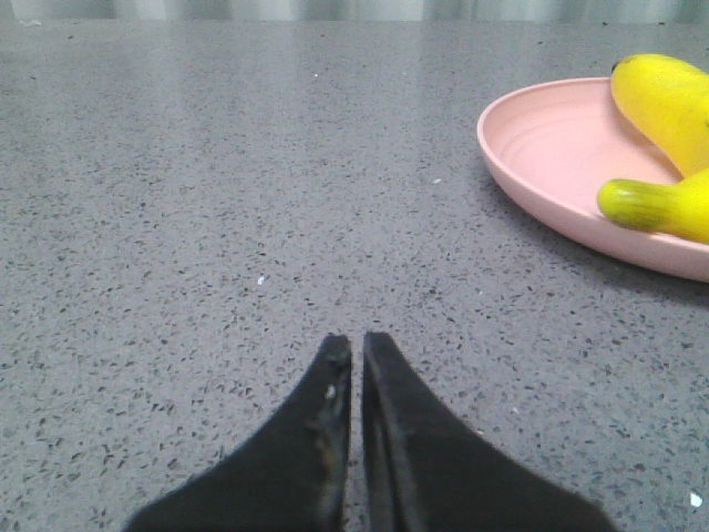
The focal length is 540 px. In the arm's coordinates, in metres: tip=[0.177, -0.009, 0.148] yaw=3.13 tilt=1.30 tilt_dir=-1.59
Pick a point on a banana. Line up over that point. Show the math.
Banana: at (670, 104)
Spot straight below the gripper: (343, 502)
Gap right in the image ~ 0.159 m
Gap up in the image ~ 0.187 m
Image right, in the arm's axes = (cos(yaw), sin(yaw)) = (cos(3.13), sin(3.13)) = (-1.000, 0.012)
Image up, in the arm's axes = (-sin(yaw), cos(yaw)) = (-0.012, -1.000)
Move = gap right * image right + gap up * image up = 0.159 * (-1.000, 0.012) + 0.187 * (-0.012, -1.000) = (-0.161, -0.185) m
Goal = tip + move = (0.177, -0.009) + (-0.161, -0.185) = (0.016, -0.194) m
Distance to move = sqrt((-0.161)**2 + (-0.185)**2) = 0.245 m
Lined up before the move (within 0.02 m)? 0.245 >= 0.02, so no
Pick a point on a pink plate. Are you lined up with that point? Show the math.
Pink plate: at (544, 166)
Spot straight below the gripper: (343, 502)
Gap right in the image ~ 0.106 m
Gap up in the image ~ 0.188 m
Image right, in the arm's axes = (cos(yaw), sin(yaw)) = (cos(3.13), sin(3.13)) = (-1.000, 0.012)
Image up, in the arm's axes = (-sin(yaw), cos(yaw)) = (-0.012, -1.000)
Move = gap right * image right + gap up * image up = 0.106 * (-1.000, 0.012) + 0.188 * (-0.012, -1.000) = (-0.108, -0.187) m
Goal = tip + move = (0.177, -0.009) + (-0.108, -0.187) = (0.069, -0.196) m
Distance to move = sqrt((-0.108)**2 + (-0.187)**2) = 0.216 m
Lined up (within 0.02 m)? 0.216 >= 0.02, so no
